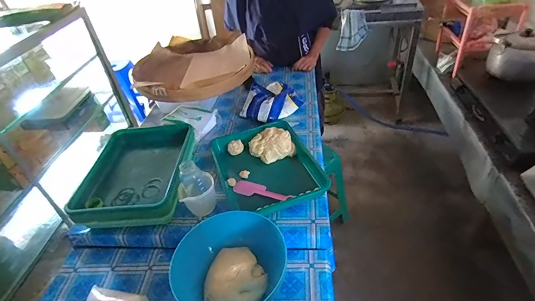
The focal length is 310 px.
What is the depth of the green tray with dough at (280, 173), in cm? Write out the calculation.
Endpoints: (225, 193), (317, 161)
True span ~ 28.5 cm
Span in the image = sqrt((317 - 225)**2 + (193 - 161)**2) = 97 px
Distance = focal length * true span / span in the image = 310 * 28.5 / 97 = 91.1 cm
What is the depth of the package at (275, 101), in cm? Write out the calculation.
Endpoints: (244, 102), (303, 102)
True span ~ 21.9 cm
Span in the image = 303 - 244 = 59 px
Distance = focal length * true span / span in the image = 310 * 21.9 / 59 = 115.1 cm
